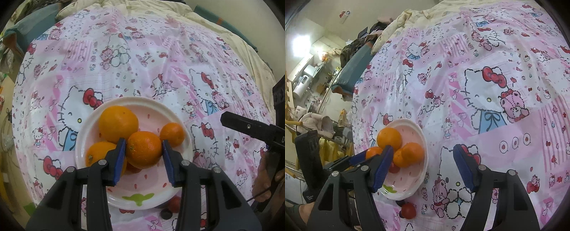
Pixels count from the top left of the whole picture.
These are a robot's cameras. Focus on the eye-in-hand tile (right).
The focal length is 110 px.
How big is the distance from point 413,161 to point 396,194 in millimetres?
98

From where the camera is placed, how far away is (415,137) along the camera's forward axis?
245 millimetres

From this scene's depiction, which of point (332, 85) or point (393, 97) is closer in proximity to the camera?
point (393, 97)

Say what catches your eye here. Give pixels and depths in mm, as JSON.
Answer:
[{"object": "oranges", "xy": [407, 154], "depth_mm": 192}, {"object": "small red fruit", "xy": [394, 169], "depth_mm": 232}, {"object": "plate", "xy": [407, 188], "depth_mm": 196}]

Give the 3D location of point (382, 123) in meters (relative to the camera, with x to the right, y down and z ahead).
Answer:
(-0.129, 0.015, 0.337)

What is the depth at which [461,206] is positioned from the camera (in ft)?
0.427

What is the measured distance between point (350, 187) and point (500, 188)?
117mm

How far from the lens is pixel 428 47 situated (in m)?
0.345

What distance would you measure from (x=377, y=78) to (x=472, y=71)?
406 mm

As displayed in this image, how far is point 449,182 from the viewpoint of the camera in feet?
0.503

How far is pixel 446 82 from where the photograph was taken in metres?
0.244

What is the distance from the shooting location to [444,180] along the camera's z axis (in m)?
0.159

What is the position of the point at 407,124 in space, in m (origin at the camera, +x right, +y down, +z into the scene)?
(-0.038, 0.015, 0.258)

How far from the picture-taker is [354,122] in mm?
454

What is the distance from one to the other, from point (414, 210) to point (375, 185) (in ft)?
0.574

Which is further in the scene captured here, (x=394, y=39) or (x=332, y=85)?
(x=394, y=39)

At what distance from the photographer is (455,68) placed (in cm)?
24.4

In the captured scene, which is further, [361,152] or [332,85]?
[332,85]
